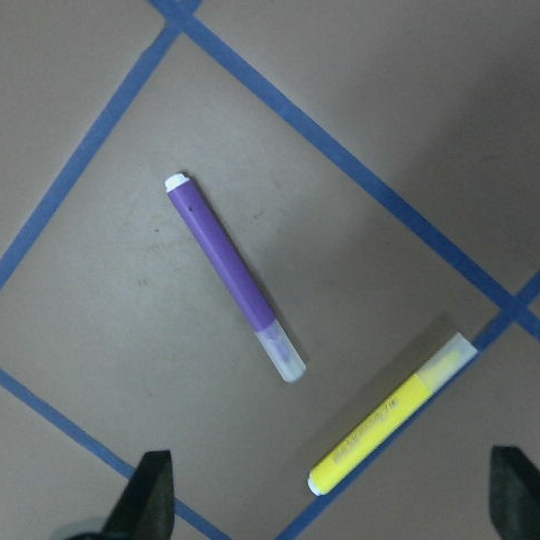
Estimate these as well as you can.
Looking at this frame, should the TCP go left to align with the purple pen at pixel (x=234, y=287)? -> yes
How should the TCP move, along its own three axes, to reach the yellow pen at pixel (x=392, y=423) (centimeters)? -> 4.9 centimeters right, 5.0 centimeters down, 14.8 centimeters forward
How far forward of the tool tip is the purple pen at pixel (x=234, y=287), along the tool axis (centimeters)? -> approx. 13.8 centimeters
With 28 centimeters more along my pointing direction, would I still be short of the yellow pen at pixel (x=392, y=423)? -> no
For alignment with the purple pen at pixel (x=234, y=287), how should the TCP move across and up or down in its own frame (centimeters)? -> 4.3 centimeters left, 3.3 centimeters up
